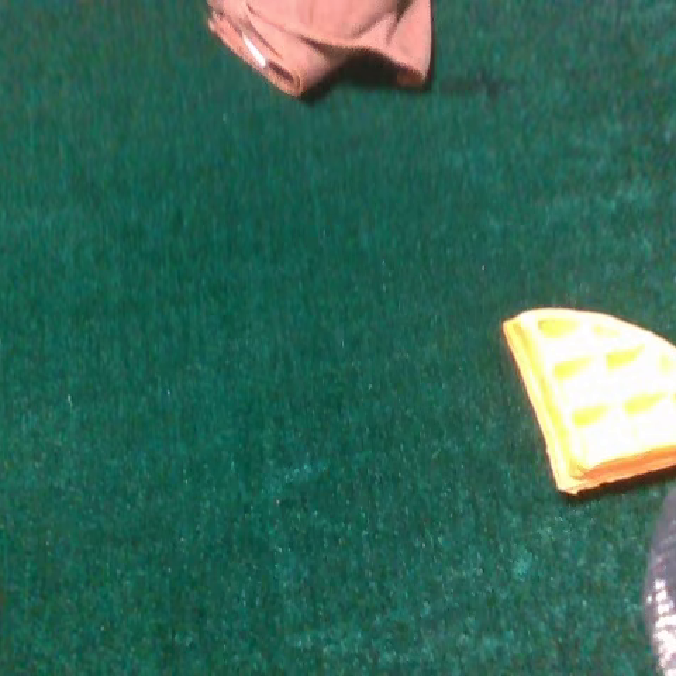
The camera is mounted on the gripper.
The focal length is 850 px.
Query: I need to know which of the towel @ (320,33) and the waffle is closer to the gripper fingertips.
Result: the waffle
